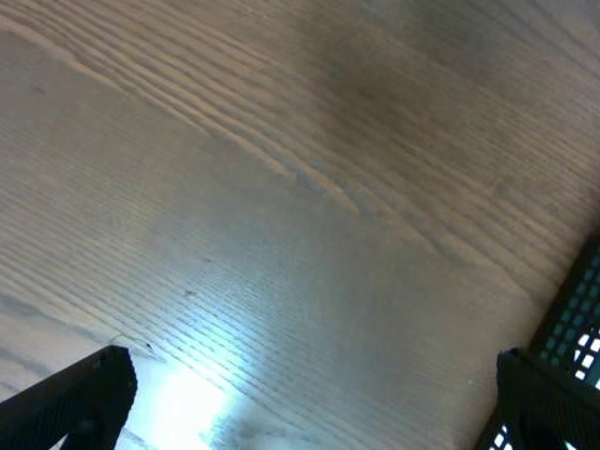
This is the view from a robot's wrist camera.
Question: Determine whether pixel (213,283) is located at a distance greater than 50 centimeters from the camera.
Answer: No

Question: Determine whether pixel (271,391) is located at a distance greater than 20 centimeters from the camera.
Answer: Yes

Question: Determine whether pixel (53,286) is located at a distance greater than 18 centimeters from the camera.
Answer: Yes

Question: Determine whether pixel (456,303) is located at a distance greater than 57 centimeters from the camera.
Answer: No

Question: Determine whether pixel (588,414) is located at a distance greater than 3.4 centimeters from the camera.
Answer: Yes

